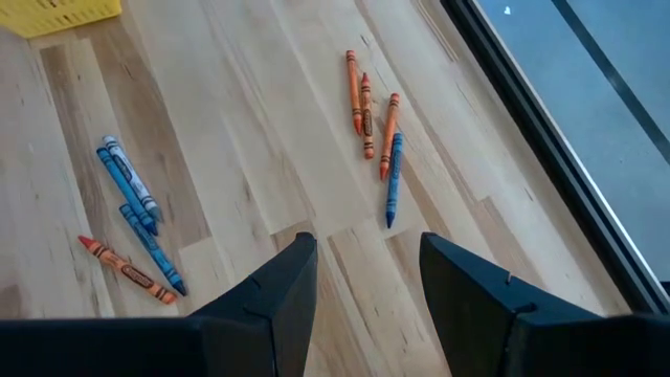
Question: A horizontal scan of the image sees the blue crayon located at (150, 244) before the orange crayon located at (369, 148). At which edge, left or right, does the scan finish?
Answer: right

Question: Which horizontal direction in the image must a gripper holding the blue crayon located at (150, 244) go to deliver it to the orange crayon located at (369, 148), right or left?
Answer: right

